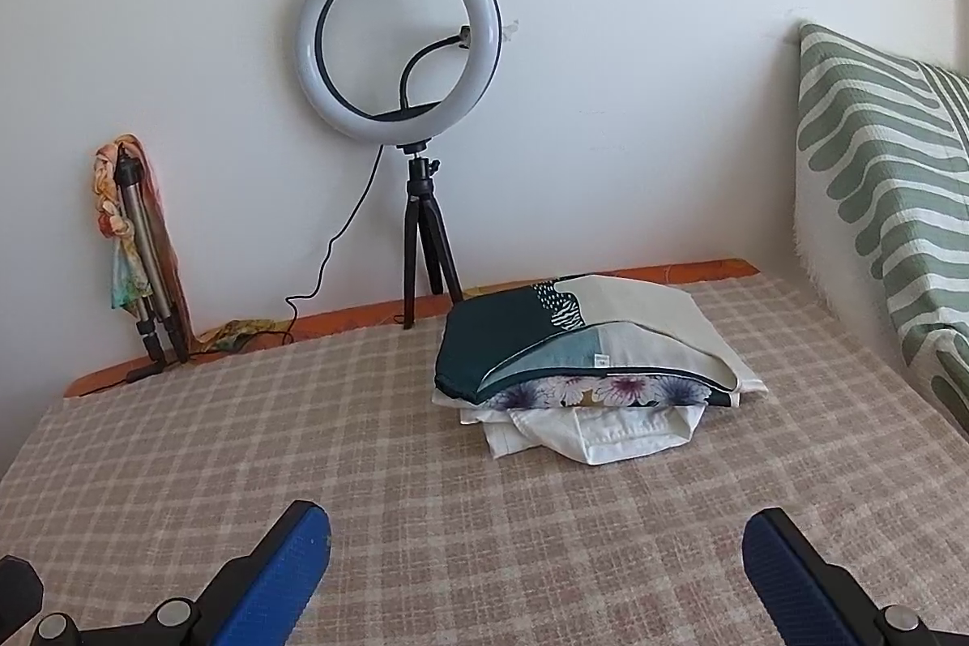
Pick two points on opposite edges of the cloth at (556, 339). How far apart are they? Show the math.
Actual size ≈ 27.3 cm
Endpoints: (443, 339), (723, 340)
Size in pixels = √((723 − 443)² + (340 − 339)²) = 280 px
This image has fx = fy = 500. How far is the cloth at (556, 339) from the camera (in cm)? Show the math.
Distance = focal length × actual size / size in pixels = 500 × 27.3 / 280 = 48.8 cm
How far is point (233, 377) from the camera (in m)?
0.54
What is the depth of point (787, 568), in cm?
8.3
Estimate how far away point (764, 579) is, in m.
0.09
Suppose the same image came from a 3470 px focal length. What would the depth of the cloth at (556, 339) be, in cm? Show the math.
Distance = focal length × actual size / size in pixels = 3470 × 27.3 / 280 = 338.3 cm
